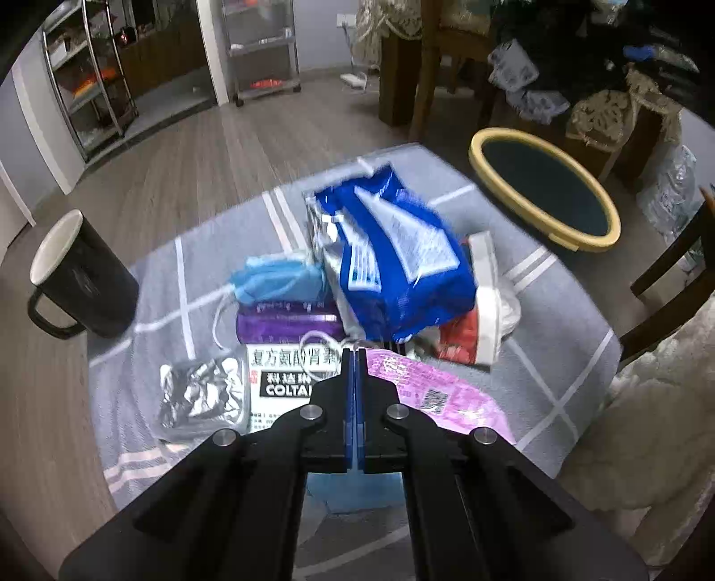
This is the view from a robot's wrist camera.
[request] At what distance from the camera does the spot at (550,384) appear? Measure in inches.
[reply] It's about 7.3 in away.
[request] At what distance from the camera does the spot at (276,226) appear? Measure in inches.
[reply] It's about 10.8 in away.
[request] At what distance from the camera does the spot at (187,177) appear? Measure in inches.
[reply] It's about 29.1 in away.
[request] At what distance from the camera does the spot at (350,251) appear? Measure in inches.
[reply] It's about 7.4 in away.
